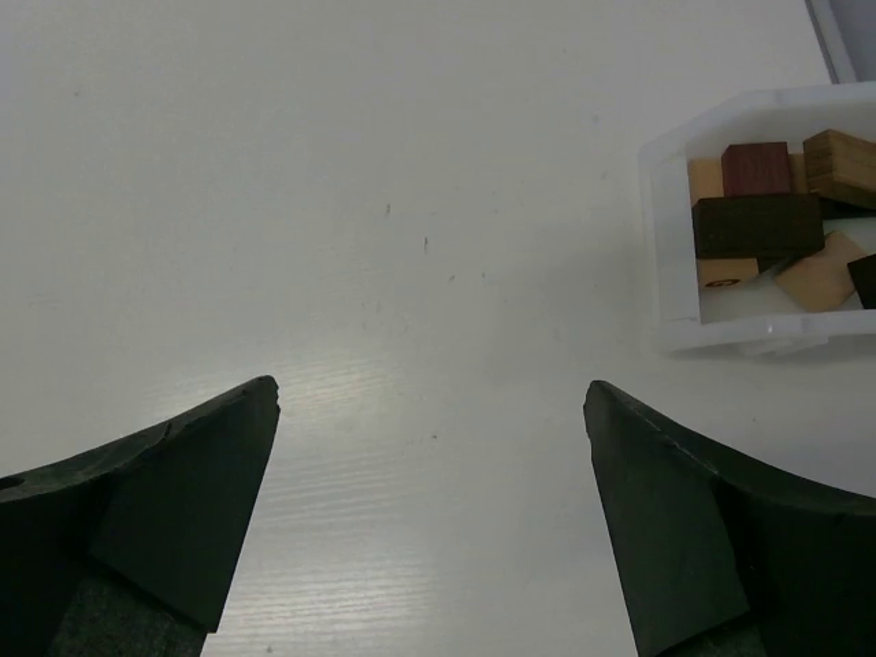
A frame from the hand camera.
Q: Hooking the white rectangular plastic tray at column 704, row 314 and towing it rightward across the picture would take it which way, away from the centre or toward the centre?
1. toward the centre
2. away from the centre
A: 2
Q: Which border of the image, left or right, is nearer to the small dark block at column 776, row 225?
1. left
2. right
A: 2
